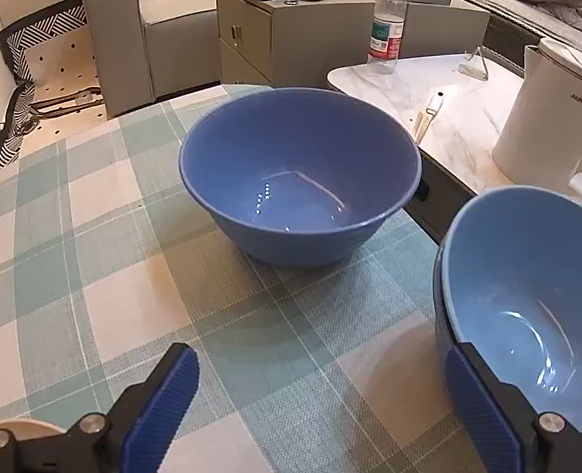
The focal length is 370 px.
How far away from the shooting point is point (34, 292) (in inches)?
10.35

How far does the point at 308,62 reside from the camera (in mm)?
764

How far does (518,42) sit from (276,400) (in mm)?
1540

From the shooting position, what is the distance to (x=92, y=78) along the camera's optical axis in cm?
152.0

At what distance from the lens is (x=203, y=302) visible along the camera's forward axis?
26.4 centimetres

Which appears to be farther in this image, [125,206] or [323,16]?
[323,16]

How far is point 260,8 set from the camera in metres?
0.699

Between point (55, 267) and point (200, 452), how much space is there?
0.206 metres

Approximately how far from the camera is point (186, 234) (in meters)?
0.307

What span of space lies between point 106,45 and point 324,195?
3.722ft

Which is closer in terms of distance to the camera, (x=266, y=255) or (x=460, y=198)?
(x=266, y=255)

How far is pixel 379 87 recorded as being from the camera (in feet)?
2.228

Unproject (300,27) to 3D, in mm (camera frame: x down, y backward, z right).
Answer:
(-442, -689, 12)

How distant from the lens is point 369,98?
644mm

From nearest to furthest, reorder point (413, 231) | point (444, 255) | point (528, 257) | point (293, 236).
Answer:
point (444, 255) < point (293, 236) < point (528, 257) < point (413, 231)

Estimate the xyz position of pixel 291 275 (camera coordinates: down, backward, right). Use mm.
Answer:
(30, -281, 1)

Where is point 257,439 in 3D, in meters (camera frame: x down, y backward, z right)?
(0.124, -0.201, -0.023)

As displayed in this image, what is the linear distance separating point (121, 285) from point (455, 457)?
274 mm

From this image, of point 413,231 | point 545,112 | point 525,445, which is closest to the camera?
point 525,445

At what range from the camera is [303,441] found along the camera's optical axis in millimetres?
200

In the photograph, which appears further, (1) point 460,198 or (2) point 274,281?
(1) point 460,198

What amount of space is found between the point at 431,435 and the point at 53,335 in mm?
284

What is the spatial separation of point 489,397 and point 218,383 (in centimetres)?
18.6
